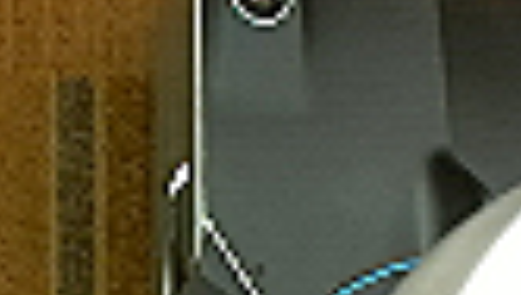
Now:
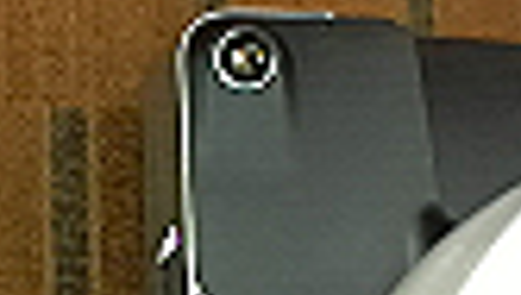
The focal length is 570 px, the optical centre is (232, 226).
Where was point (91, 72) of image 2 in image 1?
[97, 40]
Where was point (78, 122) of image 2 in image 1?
[84, 91]
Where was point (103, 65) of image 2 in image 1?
[110, 34]
